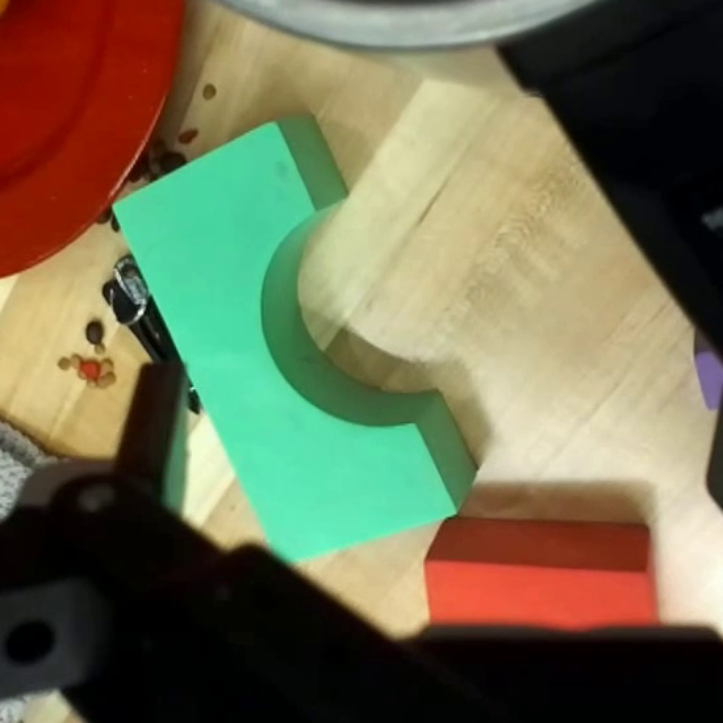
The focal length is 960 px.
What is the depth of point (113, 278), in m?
0.411
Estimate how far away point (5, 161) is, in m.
0.411
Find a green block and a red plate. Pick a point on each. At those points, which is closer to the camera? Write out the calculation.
Green block: at (349, 455), depth ≈ 35.0 cm
Red plate: at (28, 120), depth ≈ 40.4 cm
Depths: 35.0 < 40.4
Closer to the camera: green block
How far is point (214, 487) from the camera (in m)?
0.422
